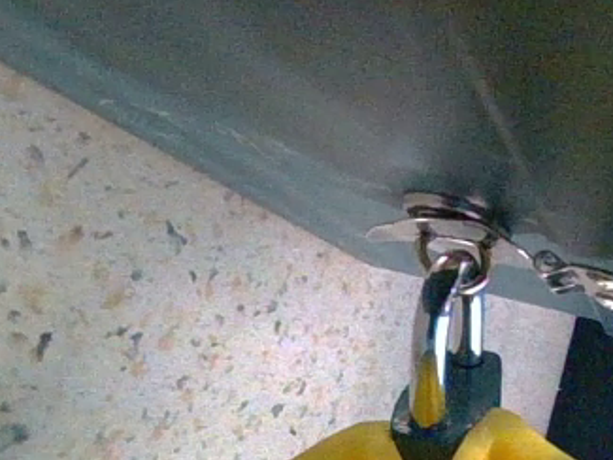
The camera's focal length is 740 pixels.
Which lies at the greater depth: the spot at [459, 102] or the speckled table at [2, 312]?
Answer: speckled table at [2, 312]
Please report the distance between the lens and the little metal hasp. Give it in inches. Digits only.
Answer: 3.9
